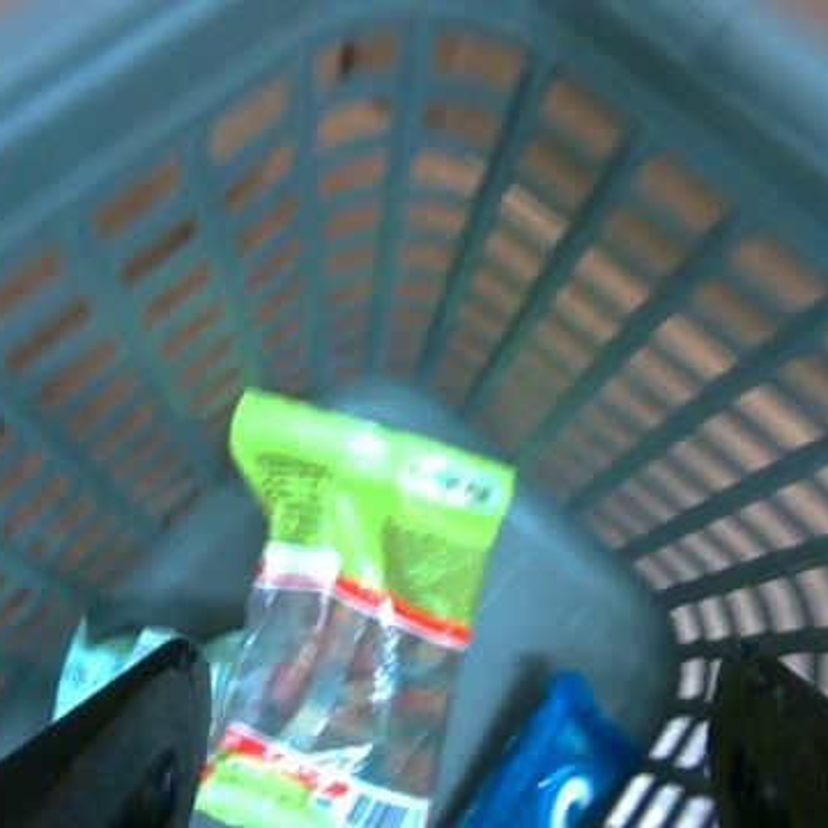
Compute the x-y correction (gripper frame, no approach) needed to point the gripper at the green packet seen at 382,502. To line the gripper up with the green packet seen at 382,502 in its own frame, it should move 2.9 cm to the left and 10.7 cm down.
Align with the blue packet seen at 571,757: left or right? Right.
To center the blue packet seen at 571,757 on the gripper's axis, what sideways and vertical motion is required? Aligning the claw with the blue packet seen at 571,757 in the tool frame takes 5.3 cm to the right and 19.7 cm down.
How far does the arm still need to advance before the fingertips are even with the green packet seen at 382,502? 20.8 cm in the pointing direction.
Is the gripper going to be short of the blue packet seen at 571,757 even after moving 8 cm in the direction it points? Yes.
